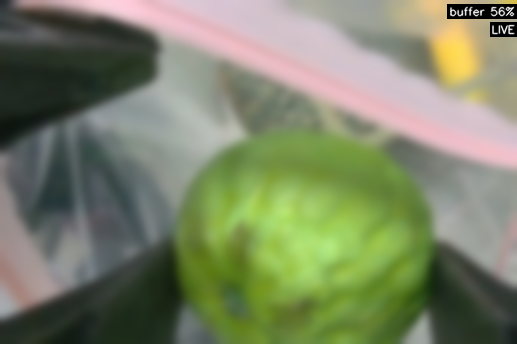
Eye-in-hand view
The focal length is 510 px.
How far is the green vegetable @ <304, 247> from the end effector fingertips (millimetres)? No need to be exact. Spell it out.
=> Thirty-seven millimetres
